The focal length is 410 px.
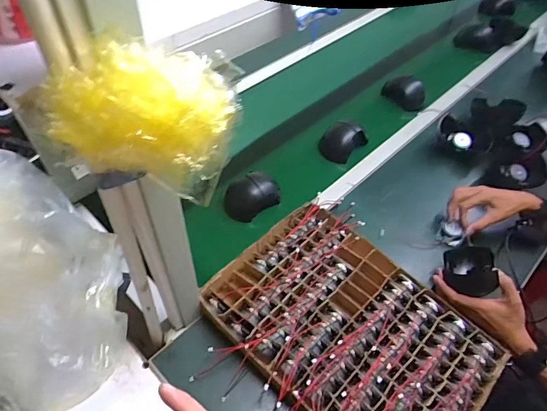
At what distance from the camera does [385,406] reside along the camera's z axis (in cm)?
62.1

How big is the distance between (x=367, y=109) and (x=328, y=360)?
0.779m

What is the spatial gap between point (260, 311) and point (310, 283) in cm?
10.6

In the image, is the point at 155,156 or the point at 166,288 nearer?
the point at 155,156

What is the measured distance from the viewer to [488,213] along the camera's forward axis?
843 mm

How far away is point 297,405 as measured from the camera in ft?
2.039

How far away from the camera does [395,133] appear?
110.2 centimetres

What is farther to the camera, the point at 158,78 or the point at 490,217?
the point at 490,217

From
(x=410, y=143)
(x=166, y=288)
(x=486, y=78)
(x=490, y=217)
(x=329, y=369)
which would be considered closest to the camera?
(x=166, y=288)

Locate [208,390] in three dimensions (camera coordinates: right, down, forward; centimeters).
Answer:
(-10.5, 30.2, 66.2)

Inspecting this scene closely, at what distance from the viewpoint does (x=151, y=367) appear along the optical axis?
67.9 cm

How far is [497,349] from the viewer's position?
2.277 feet

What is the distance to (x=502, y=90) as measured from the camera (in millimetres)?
1235

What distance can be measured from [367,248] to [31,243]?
2.021 feet

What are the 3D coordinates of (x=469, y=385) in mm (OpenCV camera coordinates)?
(312, 288, 647)

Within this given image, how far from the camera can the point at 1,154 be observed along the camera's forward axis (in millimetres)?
819

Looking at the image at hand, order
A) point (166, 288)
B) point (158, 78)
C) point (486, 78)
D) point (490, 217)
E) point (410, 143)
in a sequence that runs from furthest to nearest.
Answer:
point (486, 78) > point (410, 143) > point (490, 217) > point (166, 288) > point (158, 78)

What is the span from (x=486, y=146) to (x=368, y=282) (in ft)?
1.726

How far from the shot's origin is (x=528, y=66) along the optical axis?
4.476 ft

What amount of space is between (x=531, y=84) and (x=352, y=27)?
640mm

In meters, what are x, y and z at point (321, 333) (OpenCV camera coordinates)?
(0.081, 0.217, 0.687)

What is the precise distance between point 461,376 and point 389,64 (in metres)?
0.938

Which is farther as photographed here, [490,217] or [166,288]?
[490,217]
